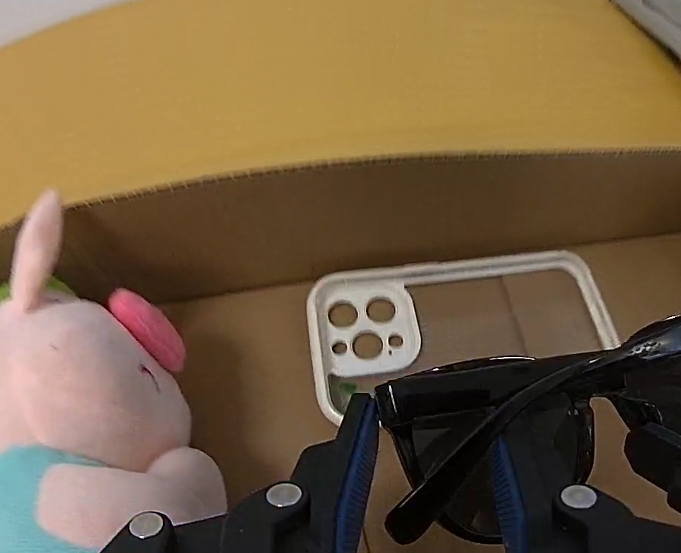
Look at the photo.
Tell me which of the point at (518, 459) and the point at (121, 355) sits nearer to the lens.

The point at (518, 459)

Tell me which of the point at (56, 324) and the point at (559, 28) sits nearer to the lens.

The point at (56, 324)

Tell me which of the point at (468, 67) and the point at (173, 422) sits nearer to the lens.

The point at (173, 422)

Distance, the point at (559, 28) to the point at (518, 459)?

50.5cm

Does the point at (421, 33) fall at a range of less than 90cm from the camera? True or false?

True

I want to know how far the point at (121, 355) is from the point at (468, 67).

35.5cm

